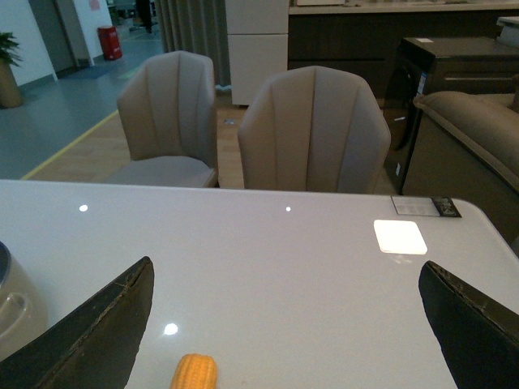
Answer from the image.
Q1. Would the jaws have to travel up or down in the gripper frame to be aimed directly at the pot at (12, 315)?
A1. Down

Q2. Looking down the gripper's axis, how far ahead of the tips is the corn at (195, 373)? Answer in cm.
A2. 14.3 cm

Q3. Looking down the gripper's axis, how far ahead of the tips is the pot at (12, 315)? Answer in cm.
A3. 18.0 cm

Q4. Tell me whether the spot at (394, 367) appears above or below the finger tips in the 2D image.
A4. Below

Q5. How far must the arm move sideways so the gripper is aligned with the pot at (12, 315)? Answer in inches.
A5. Left: 11.8 in

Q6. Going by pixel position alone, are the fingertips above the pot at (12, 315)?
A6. Yes

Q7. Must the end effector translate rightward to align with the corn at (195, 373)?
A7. No

